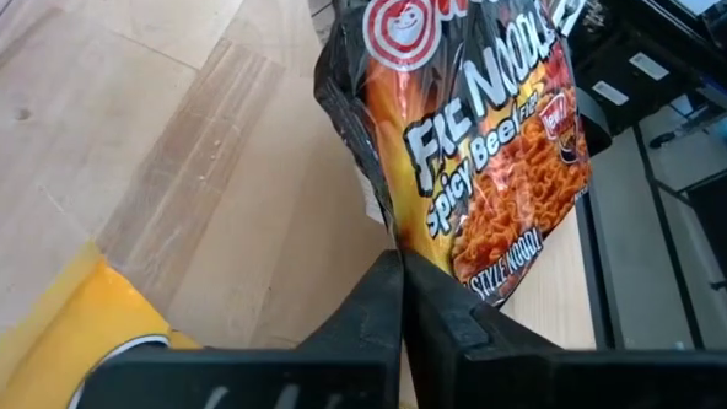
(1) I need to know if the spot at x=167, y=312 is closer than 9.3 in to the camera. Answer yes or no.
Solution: yes
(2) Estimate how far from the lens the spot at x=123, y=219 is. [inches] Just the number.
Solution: 4.1
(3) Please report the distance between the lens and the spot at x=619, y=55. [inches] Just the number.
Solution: 16.5
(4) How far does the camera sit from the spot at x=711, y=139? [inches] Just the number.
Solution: 88.1
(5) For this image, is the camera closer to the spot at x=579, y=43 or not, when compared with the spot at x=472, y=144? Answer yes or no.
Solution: no
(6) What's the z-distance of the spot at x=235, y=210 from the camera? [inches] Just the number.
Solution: 4.7
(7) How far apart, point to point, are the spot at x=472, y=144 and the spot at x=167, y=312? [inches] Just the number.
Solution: 3.9
